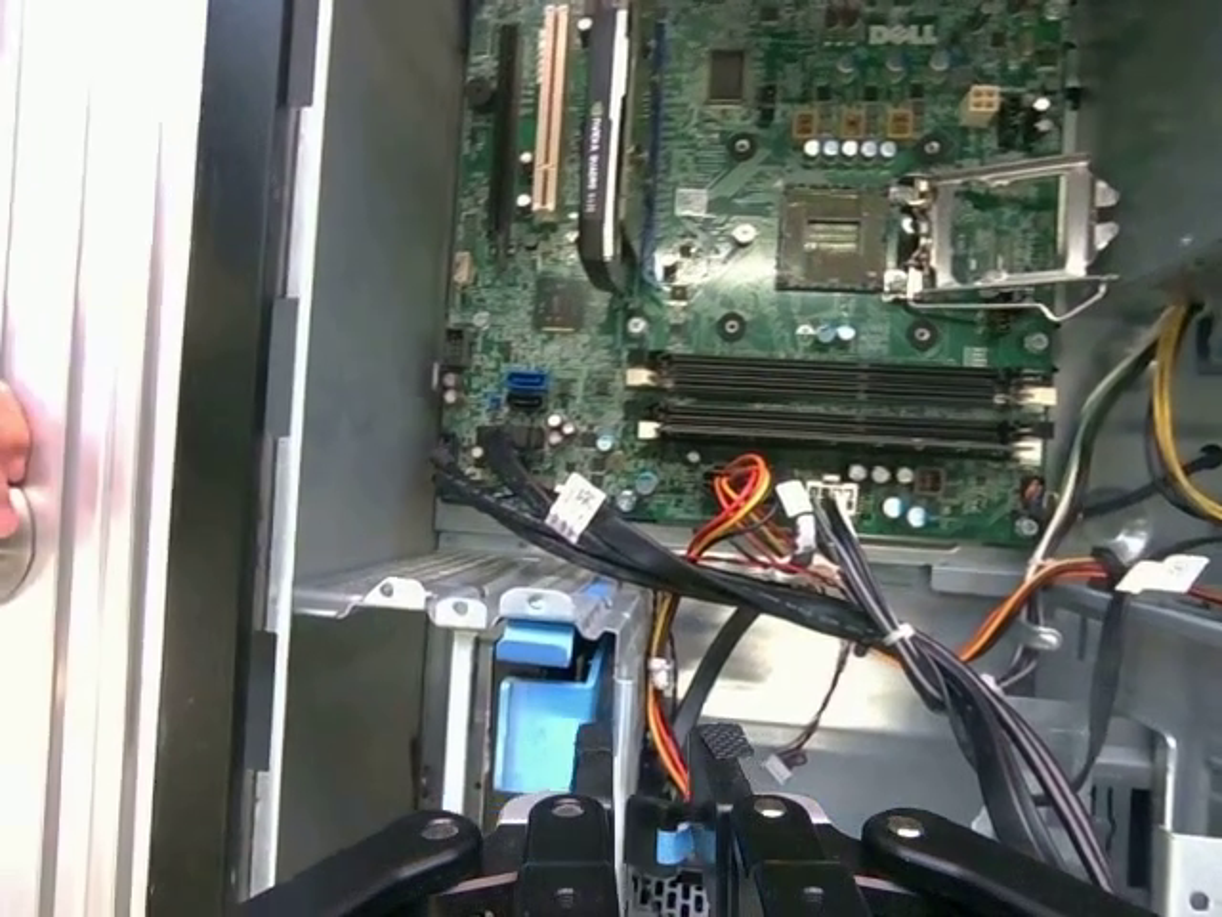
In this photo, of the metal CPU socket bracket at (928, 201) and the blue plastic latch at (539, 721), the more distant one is the metal CPU socket bracket.
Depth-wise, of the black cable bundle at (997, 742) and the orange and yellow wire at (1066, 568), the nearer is the black cable bundle.
